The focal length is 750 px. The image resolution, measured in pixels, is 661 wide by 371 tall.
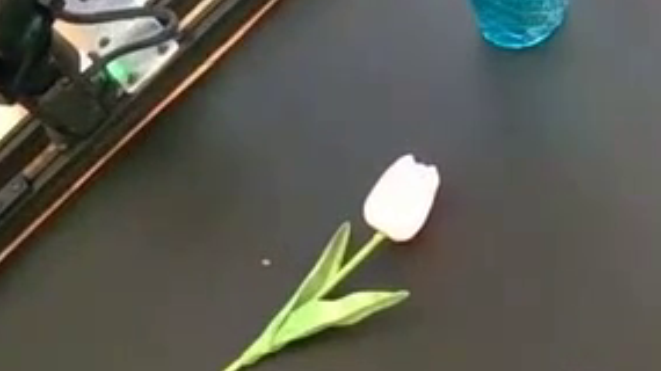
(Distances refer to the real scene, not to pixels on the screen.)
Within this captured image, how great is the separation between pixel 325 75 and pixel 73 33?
0.21 meters

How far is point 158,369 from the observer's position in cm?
46.1

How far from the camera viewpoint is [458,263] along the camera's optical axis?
41.0 cm

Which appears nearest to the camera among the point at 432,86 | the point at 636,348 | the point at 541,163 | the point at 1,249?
the point at 636,348

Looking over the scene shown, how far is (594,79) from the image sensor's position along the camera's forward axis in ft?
1.41

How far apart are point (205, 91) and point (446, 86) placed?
0.601 feet

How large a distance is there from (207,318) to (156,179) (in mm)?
123

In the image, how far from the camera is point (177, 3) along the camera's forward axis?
590 mm

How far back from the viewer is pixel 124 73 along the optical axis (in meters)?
0.57

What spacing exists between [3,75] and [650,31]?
15.13 inches

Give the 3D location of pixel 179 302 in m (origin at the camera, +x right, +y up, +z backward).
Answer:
(-0.095, -0.075, -0.478)

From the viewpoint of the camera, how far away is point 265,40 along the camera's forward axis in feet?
1.83

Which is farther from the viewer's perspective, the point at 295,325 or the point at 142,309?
the point at 142,309

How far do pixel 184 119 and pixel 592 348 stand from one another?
1.080 feet

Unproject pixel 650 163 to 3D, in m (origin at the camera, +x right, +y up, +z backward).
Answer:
(0.169, 0.011, -0.392)

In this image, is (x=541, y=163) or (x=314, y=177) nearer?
(x=541, y=163)

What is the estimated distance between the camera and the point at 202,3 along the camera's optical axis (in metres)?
0.58

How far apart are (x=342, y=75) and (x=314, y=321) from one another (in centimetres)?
17.7

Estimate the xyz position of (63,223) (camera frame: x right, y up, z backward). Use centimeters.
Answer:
(-19.3, -2.9, -55.7)

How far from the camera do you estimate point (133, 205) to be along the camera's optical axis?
1.754 ft

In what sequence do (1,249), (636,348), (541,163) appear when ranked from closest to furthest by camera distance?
(636,348) → (541,163) → (1,249)

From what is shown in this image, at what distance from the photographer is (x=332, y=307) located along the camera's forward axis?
0.41m

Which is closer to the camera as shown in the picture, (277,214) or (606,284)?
(606,284)
